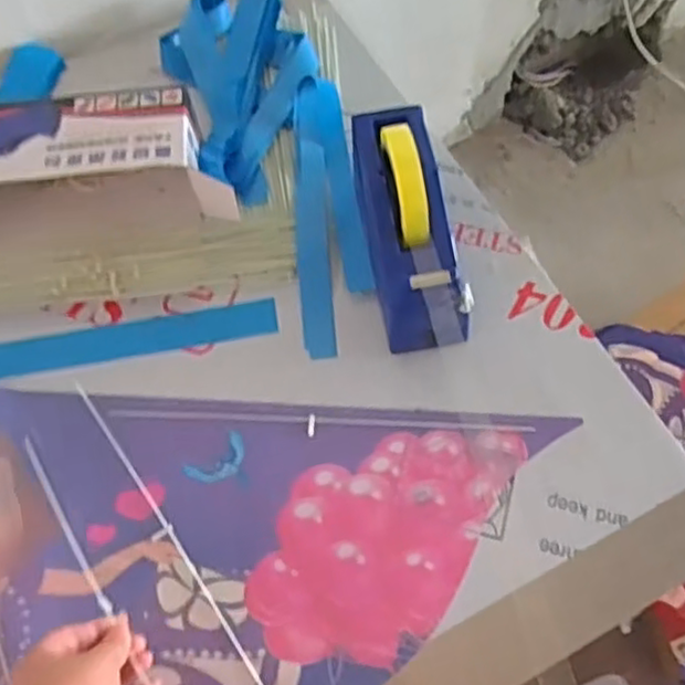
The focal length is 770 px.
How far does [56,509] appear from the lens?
0.607 meters

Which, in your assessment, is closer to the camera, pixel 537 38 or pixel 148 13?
pixel 148 13

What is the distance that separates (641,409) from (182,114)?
0.490m

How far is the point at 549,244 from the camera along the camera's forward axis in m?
1.204

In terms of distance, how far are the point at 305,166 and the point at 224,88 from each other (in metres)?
0.135

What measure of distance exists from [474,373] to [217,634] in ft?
0.962

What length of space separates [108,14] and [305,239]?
41.3cm

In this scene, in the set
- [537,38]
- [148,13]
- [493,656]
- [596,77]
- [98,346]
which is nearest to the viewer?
[493,656]

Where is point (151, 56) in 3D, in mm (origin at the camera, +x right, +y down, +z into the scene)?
(-219, -330, 911)

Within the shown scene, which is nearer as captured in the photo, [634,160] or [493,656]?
[493,656]

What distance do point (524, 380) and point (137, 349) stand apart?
34.0 centimetres

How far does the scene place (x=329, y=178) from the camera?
2.520 feet

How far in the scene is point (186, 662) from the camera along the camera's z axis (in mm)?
557

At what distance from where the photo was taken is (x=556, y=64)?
1456mm

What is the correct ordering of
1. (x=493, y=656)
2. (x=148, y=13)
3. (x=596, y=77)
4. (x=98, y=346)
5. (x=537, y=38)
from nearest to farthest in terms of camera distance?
(x=493, y=656)
(x=98, y=346)
(x=148, y=13)
(x=537, y=38)
(x=596, y=77)

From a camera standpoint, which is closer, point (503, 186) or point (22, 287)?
point (22, 287)

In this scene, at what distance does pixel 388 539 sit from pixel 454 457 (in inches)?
3.41

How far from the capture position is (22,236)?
30.01 inches

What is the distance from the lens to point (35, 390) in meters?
0.670

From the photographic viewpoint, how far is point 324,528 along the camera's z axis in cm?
59.8

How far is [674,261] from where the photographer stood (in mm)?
1156

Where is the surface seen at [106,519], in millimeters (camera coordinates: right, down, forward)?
(-186, 141, 616)

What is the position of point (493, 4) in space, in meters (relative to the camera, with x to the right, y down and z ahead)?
(0.227, -0.504, 1.149)
